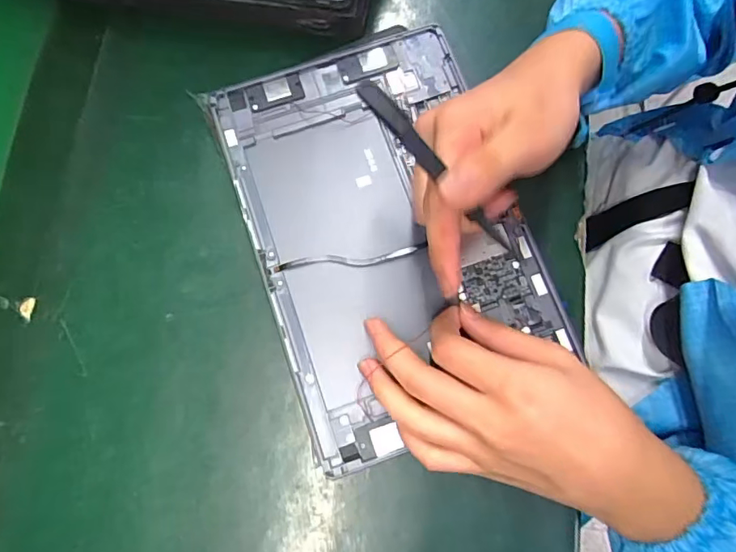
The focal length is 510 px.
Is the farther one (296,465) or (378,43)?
(378,43)

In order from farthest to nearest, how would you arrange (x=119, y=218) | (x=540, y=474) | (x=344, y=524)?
(x=119, y=218) → (x=344, y=524) → (x=540, y=474)

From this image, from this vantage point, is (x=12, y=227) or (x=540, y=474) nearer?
(x=540, y=474)

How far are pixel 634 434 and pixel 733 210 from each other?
200 mm

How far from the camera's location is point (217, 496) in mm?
312

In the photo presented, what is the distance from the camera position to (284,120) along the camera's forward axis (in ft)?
1.141

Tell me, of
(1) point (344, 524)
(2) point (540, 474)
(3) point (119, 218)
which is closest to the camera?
(2) point (540, 474)

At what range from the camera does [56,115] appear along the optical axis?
0.369 metres

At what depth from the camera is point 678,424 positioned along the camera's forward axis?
0.405m

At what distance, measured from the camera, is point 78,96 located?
367 mm

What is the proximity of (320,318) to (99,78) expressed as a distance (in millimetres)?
245

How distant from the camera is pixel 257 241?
326 mm

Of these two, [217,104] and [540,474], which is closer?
[540,474]

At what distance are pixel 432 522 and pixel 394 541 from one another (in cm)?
2.5

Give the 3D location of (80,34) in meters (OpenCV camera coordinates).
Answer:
(-0.215, -0.181, 0.378)

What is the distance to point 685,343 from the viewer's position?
14.60 inches

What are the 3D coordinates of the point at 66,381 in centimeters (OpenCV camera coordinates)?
(-18.8, 6.6, 32.3)

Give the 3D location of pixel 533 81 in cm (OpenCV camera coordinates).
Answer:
(8.5, -10.0, 25.6)

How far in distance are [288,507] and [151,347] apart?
0.428ft

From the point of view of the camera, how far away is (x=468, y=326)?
0.296 m

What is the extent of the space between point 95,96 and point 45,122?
1.60 inches

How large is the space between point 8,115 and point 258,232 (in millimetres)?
223

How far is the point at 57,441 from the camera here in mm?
316
